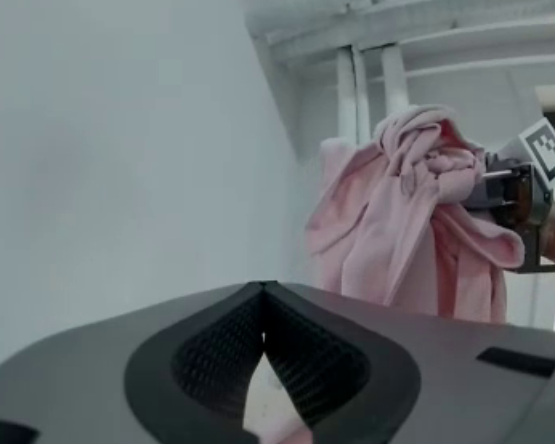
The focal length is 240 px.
[INFO] farther from camera (the point at column 68, row 308 vs the point at column 220, row 157): The point at column 220, row 157
[INFO] the point at column 311, row 197 depth estimate: 1.205 m
[INFO] the point at column 143, row 294 z distance from camera: 0.557 m
[INFO] depth to the point at column 103, row 18: 0.341 m
[INFO] the point at column 141, row 217 depth value: 0.534 m
